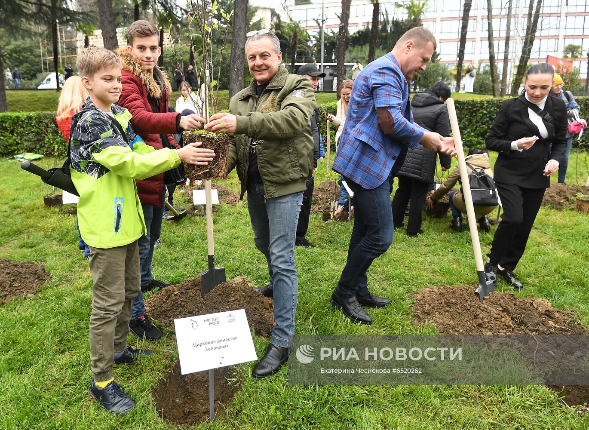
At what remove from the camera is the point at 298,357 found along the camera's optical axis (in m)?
2.62

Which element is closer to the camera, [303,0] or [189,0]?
[189,0]

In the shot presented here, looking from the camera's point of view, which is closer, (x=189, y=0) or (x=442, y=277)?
(x=189, y=0)

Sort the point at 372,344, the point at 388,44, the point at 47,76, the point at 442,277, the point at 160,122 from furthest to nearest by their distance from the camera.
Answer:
the point at 388,44
the point at 47,76
the point at 442,277
the point at 372,344
the point at 160,122

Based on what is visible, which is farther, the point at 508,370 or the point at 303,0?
the point at 303,0

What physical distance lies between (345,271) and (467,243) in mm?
2669

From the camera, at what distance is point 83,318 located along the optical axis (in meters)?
3.16

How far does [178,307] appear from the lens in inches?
127

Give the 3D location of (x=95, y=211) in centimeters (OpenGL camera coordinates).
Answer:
(-110, 2, -209)

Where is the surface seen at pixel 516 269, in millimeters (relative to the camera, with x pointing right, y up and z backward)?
(2474, -611, -4223)

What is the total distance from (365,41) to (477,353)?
44060 mm

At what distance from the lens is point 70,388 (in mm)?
2416

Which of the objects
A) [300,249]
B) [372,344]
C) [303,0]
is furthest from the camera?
[303,0]

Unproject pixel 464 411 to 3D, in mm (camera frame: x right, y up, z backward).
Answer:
(1029, -1188, -2289)

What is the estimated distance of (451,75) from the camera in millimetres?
36125

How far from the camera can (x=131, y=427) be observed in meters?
2.15

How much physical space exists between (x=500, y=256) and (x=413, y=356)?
1.73 metres

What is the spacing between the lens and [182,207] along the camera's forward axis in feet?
20.9

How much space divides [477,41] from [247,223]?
59.6 metres

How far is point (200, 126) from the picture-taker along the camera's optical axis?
225 cm

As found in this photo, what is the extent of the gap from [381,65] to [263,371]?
7.51 feet

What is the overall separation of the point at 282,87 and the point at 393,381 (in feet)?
6.73

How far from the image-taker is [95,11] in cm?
1850
